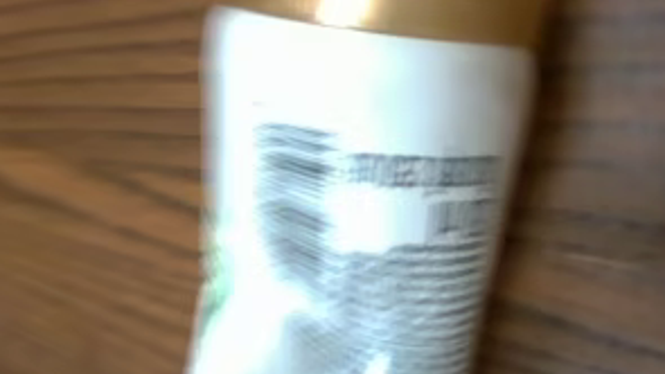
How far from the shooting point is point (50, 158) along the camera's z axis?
0.20m

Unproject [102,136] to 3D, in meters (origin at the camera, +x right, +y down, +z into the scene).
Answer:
(-0.060, -0.013, 0.185)

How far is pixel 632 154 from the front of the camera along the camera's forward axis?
127mm

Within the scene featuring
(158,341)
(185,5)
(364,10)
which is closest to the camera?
(364,10)

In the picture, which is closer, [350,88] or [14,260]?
[350,88]

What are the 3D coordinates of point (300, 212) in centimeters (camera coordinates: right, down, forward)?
(-0.5, 0.4, 10.3)

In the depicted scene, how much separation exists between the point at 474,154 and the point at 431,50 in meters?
0.01

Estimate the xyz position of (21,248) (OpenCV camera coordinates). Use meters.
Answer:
(-0.093, 0.018, 0.210)

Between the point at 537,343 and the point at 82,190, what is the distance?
121 millimetres

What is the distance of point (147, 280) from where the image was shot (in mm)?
186

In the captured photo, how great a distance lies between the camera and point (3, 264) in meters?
0.21

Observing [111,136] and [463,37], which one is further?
[111,136]

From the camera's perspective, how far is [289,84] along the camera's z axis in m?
0.10

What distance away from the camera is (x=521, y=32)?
104 mm

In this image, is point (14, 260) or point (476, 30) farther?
point (14, 260)

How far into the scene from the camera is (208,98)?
0.17 metres

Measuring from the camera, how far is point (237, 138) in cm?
10.9

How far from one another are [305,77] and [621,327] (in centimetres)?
7.5

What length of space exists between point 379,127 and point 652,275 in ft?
0.20

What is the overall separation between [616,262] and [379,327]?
49mm

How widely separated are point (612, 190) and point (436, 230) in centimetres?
4.4

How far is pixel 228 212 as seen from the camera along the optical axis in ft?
0.38

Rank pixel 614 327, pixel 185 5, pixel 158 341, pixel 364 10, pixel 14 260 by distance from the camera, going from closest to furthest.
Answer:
1. pixel 364 10
2. pixel 614 327
3. pixel 185 5
4. pixel 158 341
5. pixel 14 260
